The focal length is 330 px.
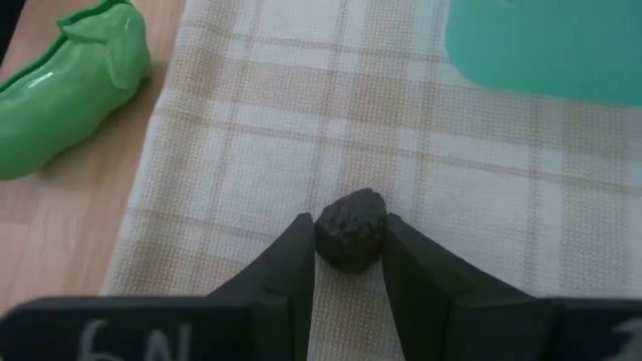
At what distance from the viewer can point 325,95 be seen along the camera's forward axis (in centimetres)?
12.4

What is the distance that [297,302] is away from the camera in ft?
0.218

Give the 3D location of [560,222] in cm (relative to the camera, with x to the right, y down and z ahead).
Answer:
(7.8, 1.4, 10.4)

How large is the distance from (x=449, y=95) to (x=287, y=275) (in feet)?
0.296

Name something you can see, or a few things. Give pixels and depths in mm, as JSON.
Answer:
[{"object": "checked cloth", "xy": [250, 150], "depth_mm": 122}]

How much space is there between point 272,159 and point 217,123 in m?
0.025

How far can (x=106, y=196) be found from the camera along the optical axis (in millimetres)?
133

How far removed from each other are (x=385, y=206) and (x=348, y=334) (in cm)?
4.3

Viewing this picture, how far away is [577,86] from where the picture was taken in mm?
110

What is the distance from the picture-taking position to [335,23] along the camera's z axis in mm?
130

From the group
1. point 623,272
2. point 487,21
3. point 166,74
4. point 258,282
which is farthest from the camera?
point 166,74

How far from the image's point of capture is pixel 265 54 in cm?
13.0

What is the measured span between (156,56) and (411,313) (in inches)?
5.72

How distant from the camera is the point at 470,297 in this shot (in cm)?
5.6

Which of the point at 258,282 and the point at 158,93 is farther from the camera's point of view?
the point at 158,93

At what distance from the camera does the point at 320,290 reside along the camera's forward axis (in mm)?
108

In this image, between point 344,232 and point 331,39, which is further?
point 331,39

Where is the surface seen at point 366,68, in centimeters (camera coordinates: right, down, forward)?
(1.8, -4.2, 12.4)
